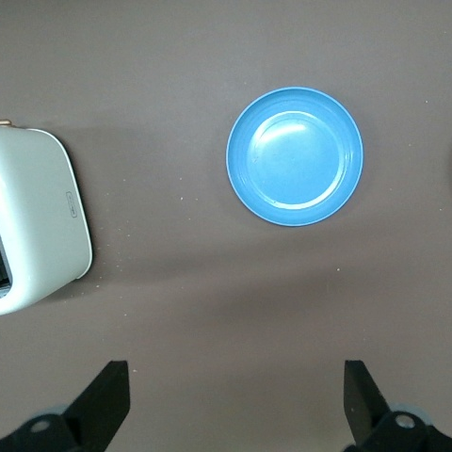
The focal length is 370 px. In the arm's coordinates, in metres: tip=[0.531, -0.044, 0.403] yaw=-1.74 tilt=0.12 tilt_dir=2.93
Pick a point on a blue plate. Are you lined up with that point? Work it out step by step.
Blue plate: at (294, 150)
Spot straight below the gripper: (255, 214)
Gap right in the image: about 0.058 m
Gap up in the image: about 0.097 m
Image right, in the arm's axes = (cos(yaw), sin(yaw)) = (cos(-1.74), sin(-1.74)) = (-0.168, -0.986)
Image up, in the arm's axes = (-sin(yaw), cos(yaw)) = (0.986, -0.168)
Move = gap right * image right + gap up * image up = 0.058 * (-0.168, -0.986) + 0.097 * (0.986, -0.168) = (0.086, -0.073) m
Goal = tip + move = (0.531, -0.044) + (0.086, -0.073) = (0.617, -0.117) m
Distance to move = sqrt(0.086^2 + (-0.073)^2) = 0.113 m
Lined up (within 0.02 m)? 0.113 >= 0.02, so no
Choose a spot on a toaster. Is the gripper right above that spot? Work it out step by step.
Toaster: at (23, 228)
Spot straight below the gripper: (255, 214)
Gap right in the image: about -0.263 m
Gap up in the image: about 0.015 m (measured in the arm's xy plane; from this camera angle, the point appears below the landing spot)
Image right, in the arm's axes = (cos(yaw), sin(yaw)) = (cos(-1.74), sin(-1.74)) = (-0.168, -0.986)
Image up, in the arm's axes = (-sin(yaw), cos(yaw)) = (0.986, -0.168)
Move = gap right * image right + gap up * image up = -0.263 * (-0.168, -0.986) + 0.015 * (0.986, -0.168) = (0.059, 0.257) m
Goal = tip + move = (0.531, -0.044) + (0.059, 0.257) = (0.590, 0.213) m
Distance to move = sqrt(0.059^2 + 0.257^2) = 0.264 m
Lined up (within 0.02 m)? 0.264 >= 0.02, so no
